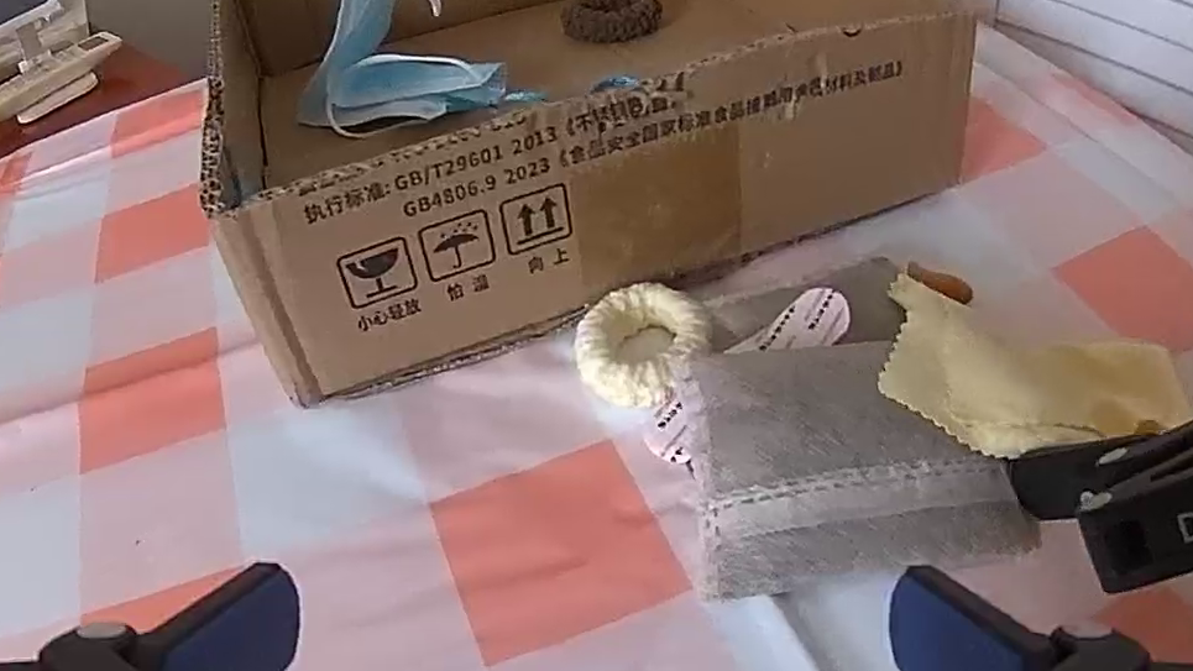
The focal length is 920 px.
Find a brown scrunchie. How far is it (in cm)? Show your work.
Pixel: (615, 15)
Edge pixels: (562, 26), (663, 6)
Span in pixels = √((663 - 562)² + (26 - 6)²) = 103 px
Actual span ≈ 4.9 cm
Depth = focal length × actual span / span in pixels = 920 × 4.9 / 103 = 43.8 cm
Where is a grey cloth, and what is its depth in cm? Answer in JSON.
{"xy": [841, 491], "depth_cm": 21.8}
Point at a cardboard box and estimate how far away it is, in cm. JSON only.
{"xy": [730, 194], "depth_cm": 28.5}
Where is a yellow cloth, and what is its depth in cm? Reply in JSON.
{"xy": [1039, 386], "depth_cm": 21.0}
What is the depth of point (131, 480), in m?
0.265
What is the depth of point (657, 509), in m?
0.243
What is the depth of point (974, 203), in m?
0.325
